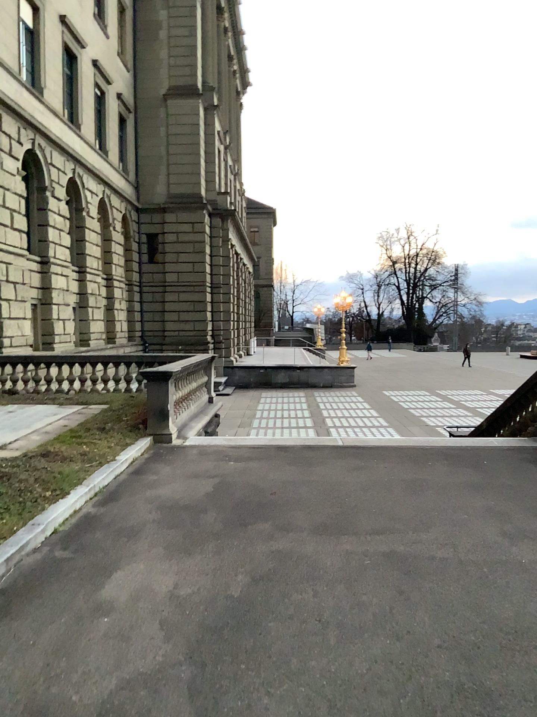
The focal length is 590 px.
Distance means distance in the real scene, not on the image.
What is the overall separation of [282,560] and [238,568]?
344 mm

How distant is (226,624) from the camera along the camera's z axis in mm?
3275

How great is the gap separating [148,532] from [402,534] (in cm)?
202

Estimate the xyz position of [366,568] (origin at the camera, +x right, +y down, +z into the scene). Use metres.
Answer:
(0.68, 1.49, 4.06)

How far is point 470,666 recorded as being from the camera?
2.89 meters

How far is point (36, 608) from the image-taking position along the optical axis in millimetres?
3475

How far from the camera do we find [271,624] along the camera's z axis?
10.8 feet

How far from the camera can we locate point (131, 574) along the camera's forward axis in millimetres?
3955

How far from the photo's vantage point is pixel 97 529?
15.7 feet

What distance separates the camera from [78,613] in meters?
3.40

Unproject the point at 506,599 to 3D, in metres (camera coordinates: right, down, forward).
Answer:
(1.46, 1.52, 3.63)

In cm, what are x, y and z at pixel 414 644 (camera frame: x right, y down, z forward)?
(76, 152, 308)

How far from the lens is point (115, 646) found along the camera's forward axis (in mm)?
3029

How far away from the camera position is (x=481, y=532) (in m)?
4.76
